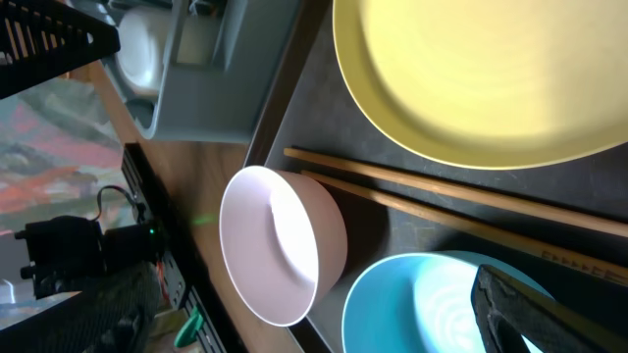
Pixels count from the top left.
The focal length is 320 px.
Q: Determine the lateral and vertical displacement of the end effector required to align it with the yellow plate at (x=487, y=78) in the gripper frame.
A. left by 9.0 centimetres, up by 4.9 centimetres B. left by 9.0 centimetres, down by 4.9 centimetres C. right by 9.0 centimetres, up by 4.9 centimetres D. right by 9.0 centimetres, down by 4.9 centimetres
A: C.
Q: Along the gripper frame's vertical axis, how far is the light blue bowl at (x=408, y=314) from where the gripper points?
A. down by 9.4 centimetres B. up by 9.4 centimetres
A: A.
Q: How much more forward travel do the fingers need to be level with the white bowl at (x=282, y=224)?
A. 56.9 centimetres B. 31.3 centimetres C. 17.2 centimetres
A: C.
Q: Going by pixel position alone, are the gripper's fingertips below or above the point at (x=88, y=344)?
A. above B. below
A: A.
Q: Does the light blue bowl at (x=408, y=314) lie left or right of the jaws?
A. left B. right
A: B.
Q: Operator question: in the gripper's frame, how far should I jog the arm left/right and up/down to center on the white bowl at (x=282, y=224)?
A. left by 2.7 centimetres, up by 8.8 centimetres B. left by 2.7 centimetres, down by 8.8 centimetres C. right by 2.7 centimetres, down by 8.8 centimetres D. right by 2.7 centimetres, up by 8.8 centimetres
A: B.
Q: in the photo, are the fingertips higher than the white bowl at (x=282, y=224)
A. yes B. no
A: B.
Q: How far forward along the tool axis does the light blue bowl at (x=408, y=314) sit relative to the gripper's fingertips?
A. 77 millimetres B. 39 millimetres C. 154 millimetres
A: A.
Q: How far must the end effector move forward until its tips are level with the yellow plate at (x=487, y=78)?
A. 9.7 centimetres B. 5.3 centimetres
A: A.
